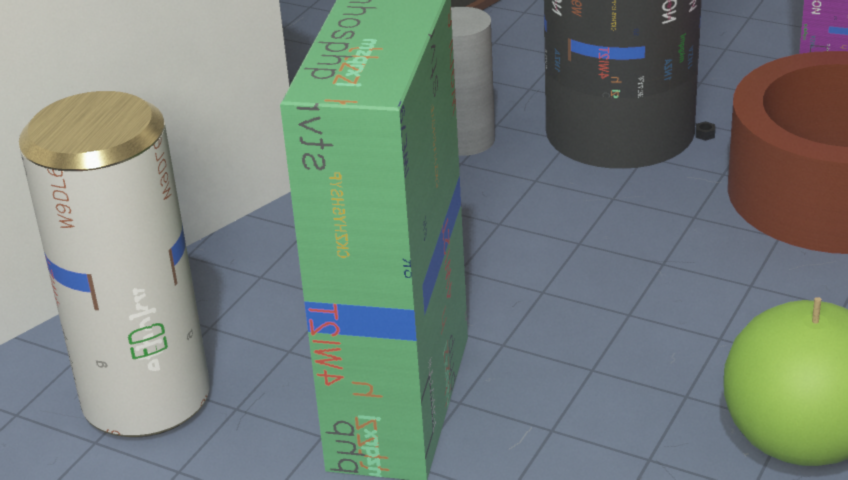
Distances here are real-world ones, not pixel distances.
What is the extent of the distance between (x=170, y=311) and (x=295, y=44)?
0.333 meters

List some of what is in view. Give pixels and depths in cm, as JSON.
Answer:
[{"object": "can", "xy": [117, 260], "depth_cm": 57.9}]

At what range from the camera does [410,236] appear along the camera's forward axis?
0.540m

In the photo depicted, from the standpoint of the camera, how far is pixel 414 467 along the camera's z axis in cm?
59.9

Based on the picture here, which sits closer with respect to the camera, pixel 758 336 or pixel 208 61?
pixel 758 336

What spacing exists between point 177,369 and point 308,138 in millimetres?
141

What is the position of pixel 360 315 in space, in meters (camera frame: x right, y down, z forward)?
(-0.023, 0.027, 0.561)

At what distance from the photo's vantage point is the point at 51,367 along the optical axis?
0.673 m

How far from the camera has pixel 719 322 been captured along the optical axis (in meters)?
0.673

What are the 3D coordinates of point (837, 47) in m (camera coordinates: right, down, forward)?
(0.205, -0.095, 0.781)

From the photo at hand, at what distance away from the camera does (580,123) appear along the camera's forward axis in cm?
77.1

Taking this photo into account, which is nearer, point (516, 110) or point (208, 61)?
point (208, 61)

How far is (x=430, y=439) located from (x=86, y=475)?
0.446ft

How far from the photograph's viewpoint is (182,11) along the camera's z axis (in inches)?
27.03

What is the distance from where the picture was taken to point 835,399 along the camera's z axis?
1.844 ft

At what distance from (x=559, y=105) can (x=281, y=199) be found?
14.4 centimetres

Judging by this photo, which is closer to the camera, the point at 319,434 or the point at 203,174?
the point at 319,434

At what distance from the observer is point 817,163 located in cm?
68.7
